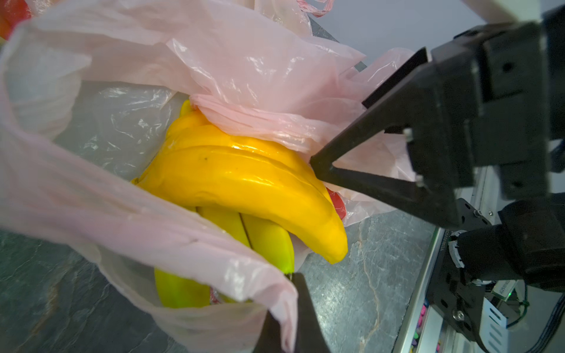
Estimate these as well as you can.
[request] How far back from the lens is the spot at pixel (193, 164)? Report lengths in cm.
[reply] 10.4 cm
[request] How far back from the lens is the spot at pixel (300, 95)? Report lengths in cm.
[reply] 14.6 cm
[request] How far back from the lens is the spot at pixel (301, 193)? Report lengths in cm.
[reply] 11.5 cm
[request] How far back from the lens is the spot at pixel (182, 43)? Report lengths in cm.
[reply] 11.2 cm
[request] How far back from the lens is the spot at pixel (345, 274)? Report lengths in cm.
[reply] 23.9 cm
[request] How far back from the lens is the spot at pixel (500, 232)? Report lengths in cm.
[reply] 24.5 cm
